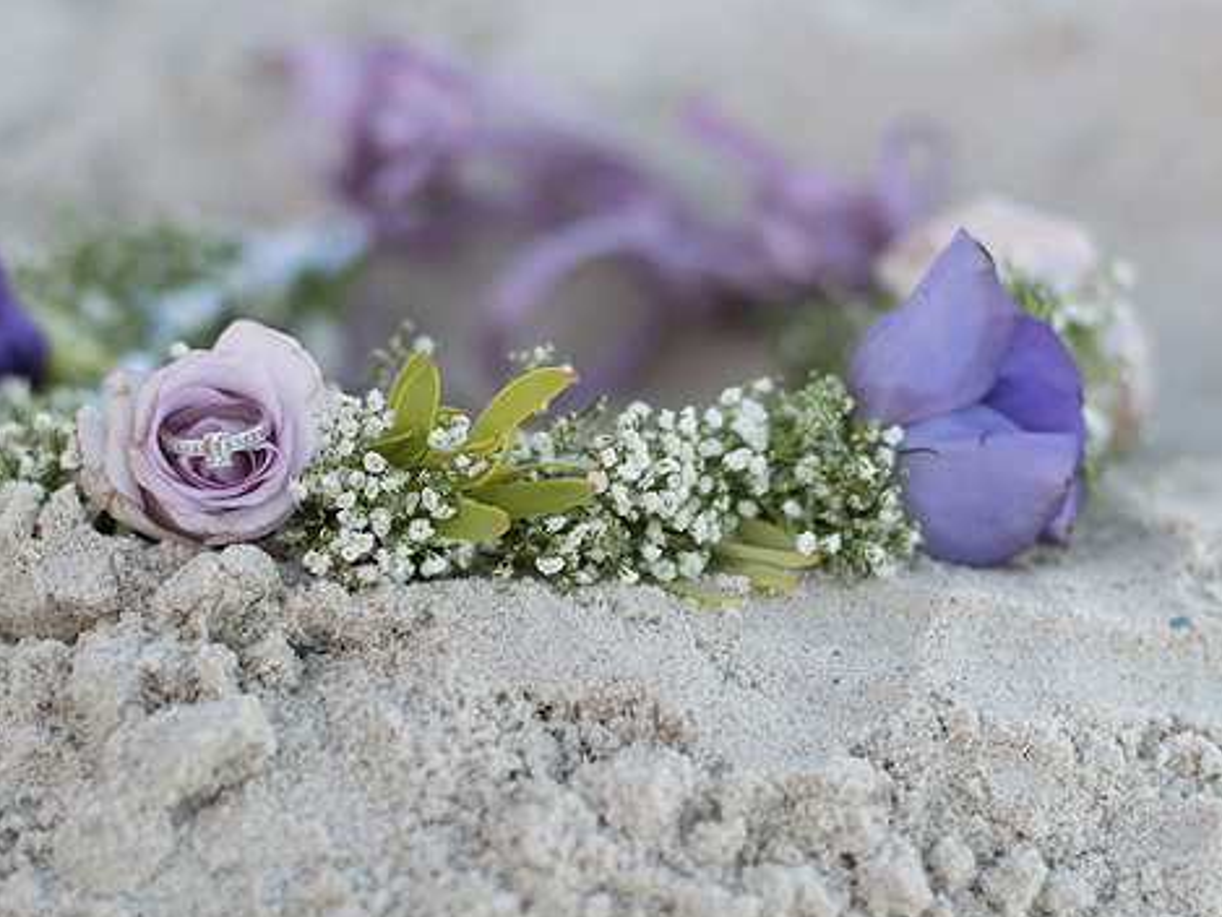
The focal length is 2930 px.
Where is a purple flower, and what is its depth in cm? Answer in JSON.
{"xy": [975, 412], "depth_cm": 55.7}
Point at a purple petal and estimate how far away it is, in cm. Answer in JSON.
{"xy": [936, 342], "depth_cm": 55.2}
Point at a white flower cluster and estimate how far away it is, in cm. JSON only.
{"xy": [723, 488], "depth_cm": 54.3}
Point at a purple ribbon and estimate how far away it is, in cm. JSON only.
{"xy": [595, 194], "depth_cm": 78.1}
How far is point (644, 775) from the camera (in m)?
0.492
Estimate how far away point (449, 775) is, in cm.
49.6
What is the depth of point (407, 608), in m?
0.519
